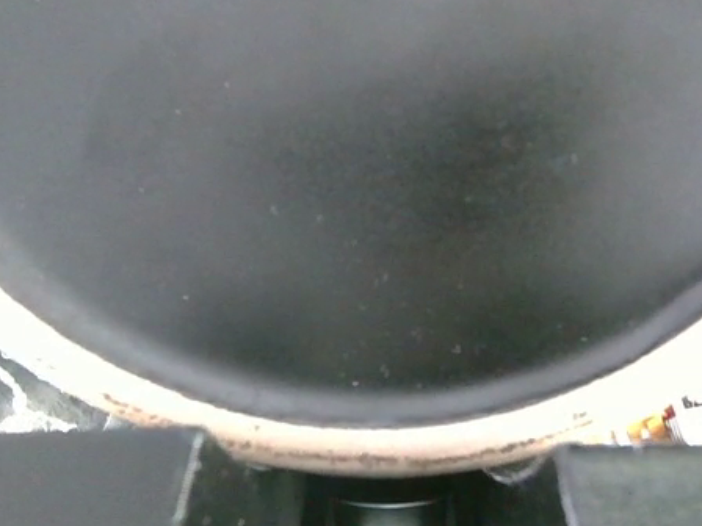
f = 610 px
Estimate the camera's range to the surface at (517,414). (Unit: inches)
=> 2.3
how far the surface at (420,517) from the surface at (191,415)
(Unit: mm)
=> 36
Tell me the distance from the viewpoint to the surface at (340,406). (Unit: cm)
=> 6.2
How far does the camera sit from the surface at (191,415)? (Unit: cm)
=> 6.3
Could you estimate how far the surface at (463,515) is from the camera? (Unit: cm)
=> 7.5
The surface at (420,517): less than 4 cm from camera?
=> no
